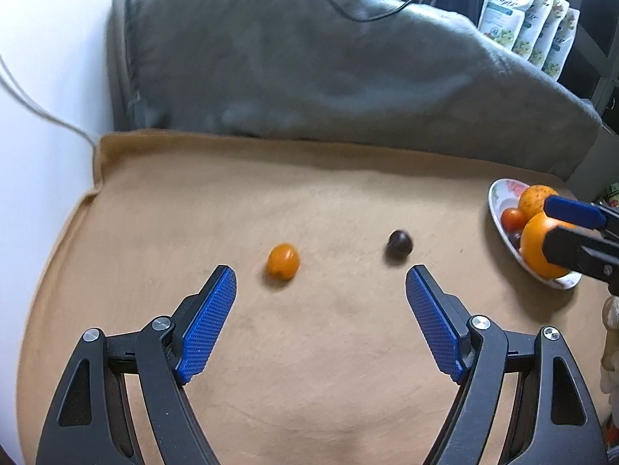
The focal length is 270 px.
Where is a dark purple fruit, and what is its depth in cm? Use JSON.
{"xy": [400, 245], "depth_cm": 22.4}
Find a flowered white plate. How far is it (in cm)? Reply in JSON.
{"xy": [504, 193], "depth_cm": 30.7}
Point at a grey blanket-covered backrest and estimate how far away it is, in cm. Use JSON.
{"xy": [255, 53], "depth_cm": 23.8}
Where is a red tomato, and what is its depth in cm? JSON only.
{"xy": [514, 221], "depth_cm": 26.8}
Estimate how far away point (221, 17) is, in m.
0.210
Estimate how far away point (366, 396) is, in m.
0.141
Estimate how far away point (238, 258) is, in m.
0.203
